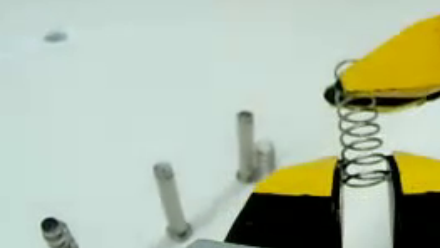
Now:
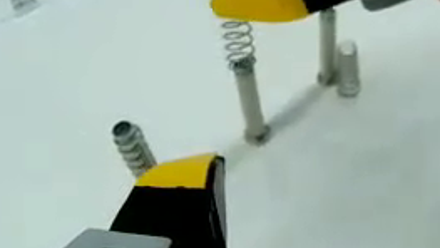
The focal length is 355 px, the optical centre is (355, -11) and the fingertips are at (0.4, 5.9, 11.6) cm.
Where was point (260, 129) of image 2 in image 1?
[181, 227]
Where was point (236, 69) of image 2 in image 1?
[156, 172]
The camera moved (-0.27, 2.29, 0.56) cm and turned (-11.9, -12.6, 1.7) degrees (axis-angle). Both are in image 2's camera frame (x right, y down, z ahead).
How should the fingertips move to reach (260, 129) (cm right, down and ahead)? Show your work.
Match in image 1: (181, 227)
Lens distortion: too large to triangulate
Estimated depth ~ 19.9 cm
Right of the camera ~ -5.8 cm
Down from the camera ~ 8.5 cm
From the fingertips = (right, down, depth) - fingertips = (-5.8, 8.5, 19.9) - (0.4, 5.9, 11.6) = (-6.2, 2.6, 8.3) cm
Between the fingers? no
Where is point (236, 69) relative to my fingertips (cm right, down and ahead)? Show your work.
Match in image 1: (156, 172)
Lens distortion: too large to triangulate
Estimated depth ~ 17.8 cm
Right of the camera ~ -6.3 cm
Down from the camera ~ 4.2 cm
From the fingertips = (right, down, depth) - fingertips = (-6.3, 4.2, 17.8) - (0.4, 5.9, 11.6) = (-6.7, -1.7, 6.2) cm
Between the fingers? no
